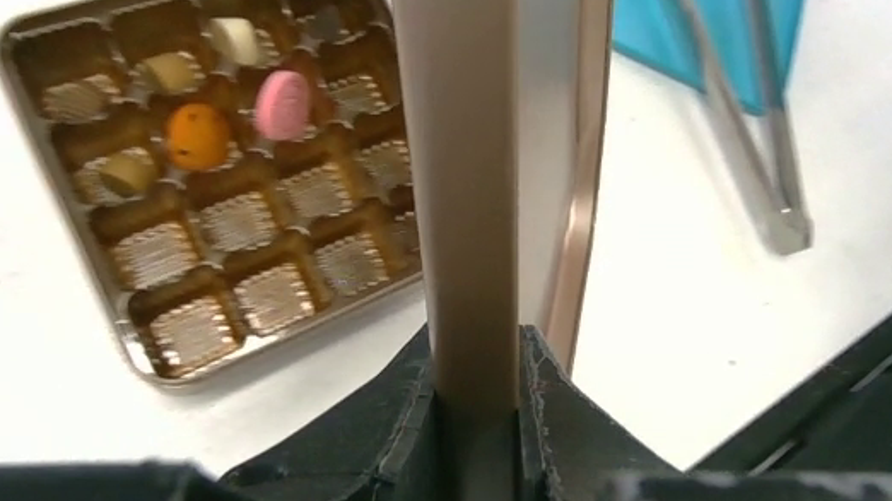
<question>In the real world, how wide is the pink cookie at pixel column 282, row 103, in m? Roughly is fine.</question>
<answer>0.03 m</answer>
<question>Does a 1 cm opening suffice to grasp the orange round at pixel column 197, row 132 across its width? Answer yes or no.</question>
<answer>No</answer>
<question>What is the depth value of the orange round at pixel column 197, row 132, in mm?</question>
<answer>362 mm</answer>
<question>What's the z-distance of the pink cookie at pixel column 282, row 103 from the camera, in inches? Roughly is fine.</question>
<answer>15 in</answer>
